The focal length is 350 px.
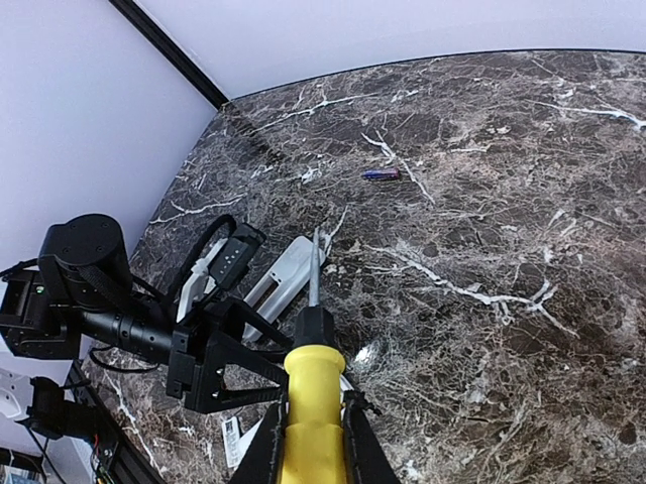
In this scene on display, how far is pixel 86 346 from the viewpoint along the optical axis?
601 millimetres

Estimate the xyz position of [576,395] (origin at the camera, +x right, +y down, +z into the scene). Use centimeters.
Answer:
(20.0, 11.6, 19.2)

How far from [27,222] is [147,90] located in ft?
1.316

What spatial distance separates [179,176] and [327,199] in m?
0.430

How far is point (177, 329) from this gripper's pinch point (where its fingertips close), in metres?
0.175

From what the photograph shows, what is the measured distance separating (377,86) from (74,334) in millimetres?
520

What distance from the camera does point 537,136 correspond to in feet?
1.032

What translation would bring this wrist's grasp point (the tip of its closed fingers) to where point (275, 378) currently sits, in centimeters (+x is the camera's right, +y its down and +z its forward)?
(-2.9, 5.1, 15.3)

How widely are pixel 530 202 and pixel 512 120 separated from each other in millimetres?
119

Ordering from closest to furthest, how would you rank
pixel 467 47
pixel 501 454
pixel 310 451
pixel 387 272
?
pixel 310 451 → pixel 501 454 → pixel 387 272 → pixel 467 47

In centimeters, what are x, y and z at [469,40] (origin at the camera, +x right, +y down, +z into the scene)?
(24.4, -31.5, 43.9)

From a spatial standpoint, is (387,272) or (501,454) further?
(387,272)

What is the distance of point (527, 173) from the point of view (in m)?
0.303

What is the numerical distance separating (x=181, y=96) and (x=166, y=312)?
0.684 meters

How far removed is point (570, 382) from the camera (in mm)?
200

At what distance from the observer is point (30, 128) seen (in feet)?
1.624

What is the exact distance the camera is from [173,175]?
2.508 ft

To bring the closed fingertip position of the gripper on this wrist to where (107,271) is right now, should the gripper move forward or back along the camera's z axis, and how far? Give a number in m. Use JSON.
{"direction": "forward", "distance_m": 0.127}

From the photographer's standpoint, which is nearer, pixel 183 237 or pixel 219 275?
pixel 219 275

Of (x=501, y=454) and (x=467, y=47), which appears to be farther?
(x=467, y=47)

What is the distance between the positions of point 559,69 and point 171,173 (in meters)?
0.790

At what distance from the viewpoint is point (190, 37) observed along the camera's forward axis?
2.172ft

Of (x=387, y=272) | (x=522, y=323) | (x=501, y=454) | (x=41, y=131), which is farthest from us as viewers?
(x=41, y=131)

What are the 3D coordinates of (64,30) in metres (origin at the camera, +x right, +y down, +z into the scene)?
(-0.527, -0.448, 0.502)

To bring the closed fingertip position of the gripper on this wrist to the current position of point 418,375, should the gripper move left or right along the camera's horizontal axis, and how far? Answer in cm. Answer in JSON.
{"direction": "right", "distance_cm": 8.9}

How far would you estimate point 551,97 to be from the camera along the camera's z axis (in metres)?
0.325

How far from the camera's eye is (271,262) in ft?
1.414
